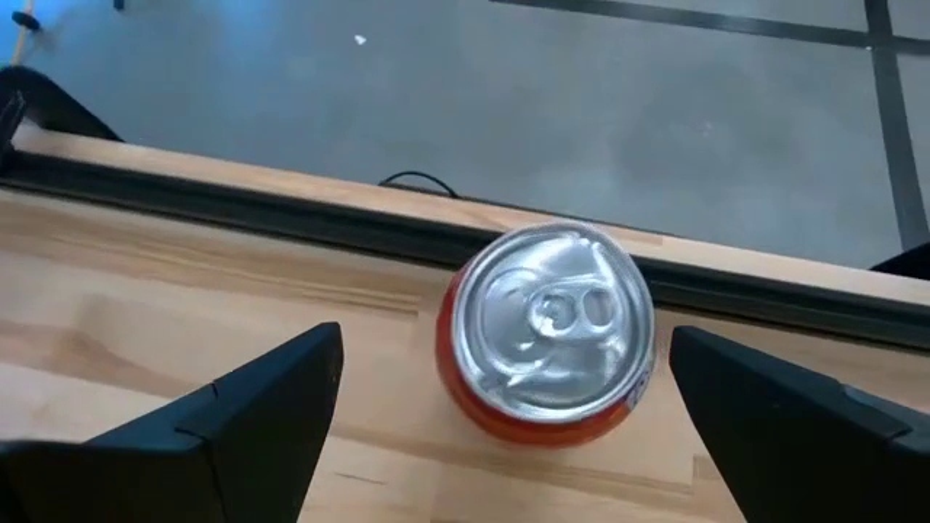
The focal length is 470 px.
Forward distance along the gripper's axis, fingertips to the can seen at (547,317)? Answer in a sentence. Depth-wise, along the approach, the can seen at (547,317) lies in front of the fingers by 1.3 cm.
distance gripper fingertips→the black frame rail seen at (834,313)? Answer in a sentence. Distance from the claw tips to the black frame rail seen at (834,313) is estimated at 21.9 cm.
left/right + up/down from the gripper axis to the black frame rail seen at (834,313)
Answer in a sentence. To line the gripper up with the black frame rail seen at (834,313) in its own frame, it should move 17.5 cm to the right and 5.3 cm down.
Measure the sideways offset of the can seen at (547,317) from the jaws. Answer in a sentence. Relative to the jaws, the side-to-side position of the can seen at (547,317) is 0.8 cm to the right.
